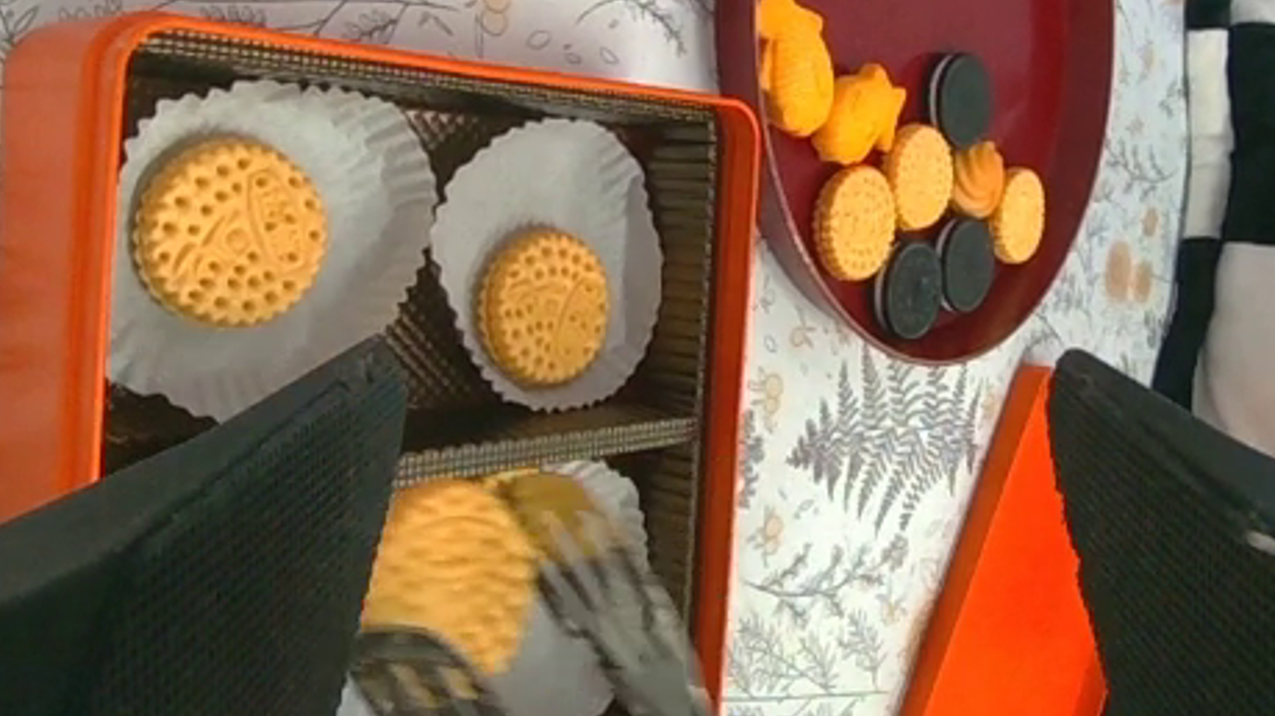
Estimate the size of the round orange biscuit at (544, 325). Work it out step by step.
Real size ≈ 5.0 cm
Opposite edges: (544, 228), (544, 387)
Size in pixels = 387 − 228 = 159 px
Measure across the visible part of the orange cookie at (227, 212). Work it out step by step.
Real size ≈ 4.7 cm
Opposite edges: (227, 137), (227, 326)
Size in pixels = 326 − 137 = 189 px
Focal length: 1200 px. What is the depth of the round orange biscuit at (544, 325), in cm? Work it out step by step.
Distance from the camera = focal length × real size / size in pixels = 1200 × 5.0 / 159 = 37.7 cm
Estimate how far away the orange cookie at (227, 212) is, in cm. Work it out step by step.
Distance from the camera = focal length × real size / size in pixels = 1200 × 4.7 / 189 = 29.8 cm
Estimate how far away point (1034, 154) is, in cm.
63.6
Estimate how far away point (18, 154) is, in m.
0.263
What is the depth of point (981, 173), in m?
0.576
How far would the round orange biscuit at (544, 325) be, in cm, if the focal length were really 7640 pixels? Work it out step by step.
Distance from the camera = focal length × real size / size in pixels = 7640 × 5.0 / 159 = 240.3 cm
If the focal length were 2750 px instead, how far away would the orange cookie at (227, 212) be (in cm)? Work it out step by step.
Distance from the camera = focal length × real size / size in pixels = 2750 × 4.7 / 189 = 68.4 cm
